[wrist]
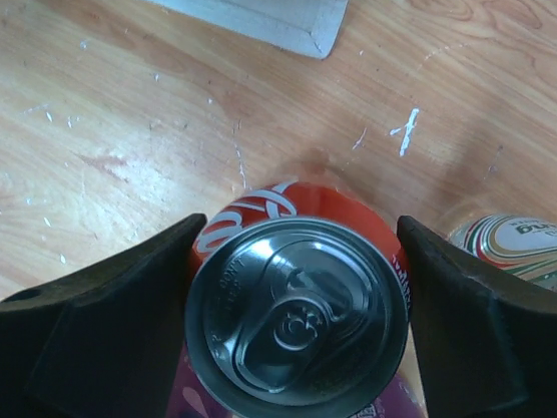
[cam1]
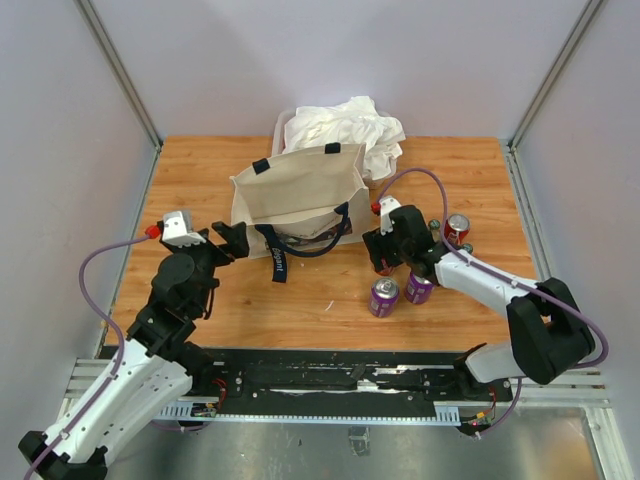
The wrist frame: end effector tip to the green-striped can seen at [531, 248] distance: 87 millimeters
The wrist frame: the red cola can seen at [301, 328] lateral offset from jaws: right by 2 millimeters
